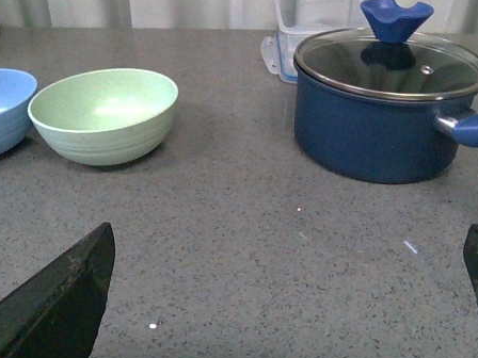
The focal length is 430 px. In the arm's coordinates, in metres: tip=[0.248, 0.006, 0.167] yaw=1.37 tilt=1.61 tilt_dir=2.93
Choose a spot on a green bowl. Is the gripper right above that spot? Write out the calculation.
Green bowl: at (108, 117)
Where the gripper would land: below the image
Error right in the image ≈ -0.157 m
Error up in the image ≈ 0.328 m
Image right, in the arm's axes = (cos(yaw), sin(yaw)) = (cos(1.37), sin(1.37)) = (0.199, 0.980)
Image up, in the arm's axes = (-sin(yaw), cos(yaw)) = (-0.980, 0.199)
Move = error right × image right + error up × image up = -0.157 × (0.199, 0.980) + 0.328 × (-0.980, 0.199) = (-0.353, -0.089) m
New position = tip + move = (0.248, 0.006) + (-0.353, -0.089) = (-0.105, -0.083) m
Length of the move = √((-0.353)² + (-0.089)²) = 0.364 m
Lined up (within 0.02 m)? 0.364 ≥ 0.02, so no
